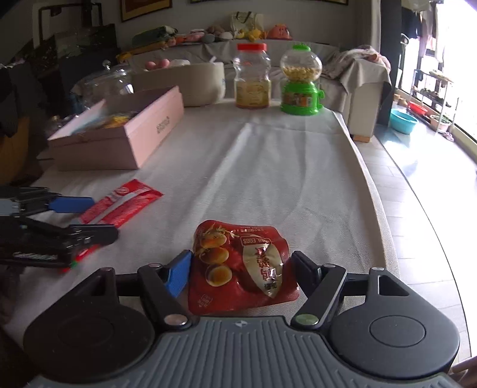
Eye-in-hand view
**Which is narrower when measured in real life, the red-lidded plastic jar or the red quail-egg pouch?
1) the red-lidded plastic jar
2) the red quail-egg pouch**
2

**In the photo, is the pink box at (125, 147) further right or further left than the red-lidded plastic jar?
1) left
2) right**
1

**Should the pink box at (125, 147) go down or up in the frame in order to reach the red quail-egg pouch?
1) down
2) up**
1

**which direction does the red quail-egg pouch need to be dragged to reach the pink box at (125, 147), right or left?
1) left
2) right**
1

